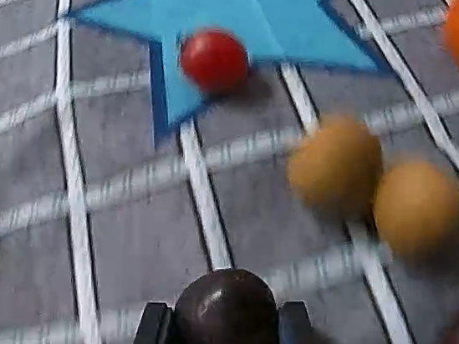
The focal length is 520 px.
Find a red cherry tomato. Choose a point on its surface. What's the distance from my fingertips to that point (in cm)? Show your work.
Where the fingertips would meet: at (225, 320), depth ≈ 13.1 cm
Red cherry tomato: at (213, 61), depth ≈ 16.2 cm
Forward = object depth - fingertip depth = 16.2 - 13.1 = 3.1 cm
Right of the fingertips ≈ -0.4 cm
Down from the fingertips ≈ -7.5 cm
Distance = √(forward² + right² + down²) = √(3.1² + (-0.4)² + (-7.5)²) = 8.1 cm
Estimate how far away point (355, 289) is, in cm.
13.2
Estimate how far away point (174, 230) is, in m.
0.15
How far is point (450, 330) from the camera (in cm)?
10.8
